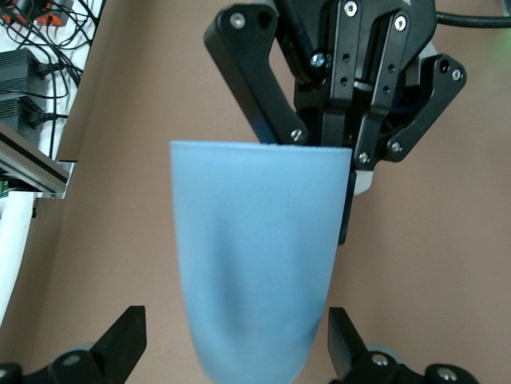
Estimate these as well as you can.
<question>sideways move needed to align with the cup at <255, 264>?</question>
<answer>right: 0.009 meters</answer>
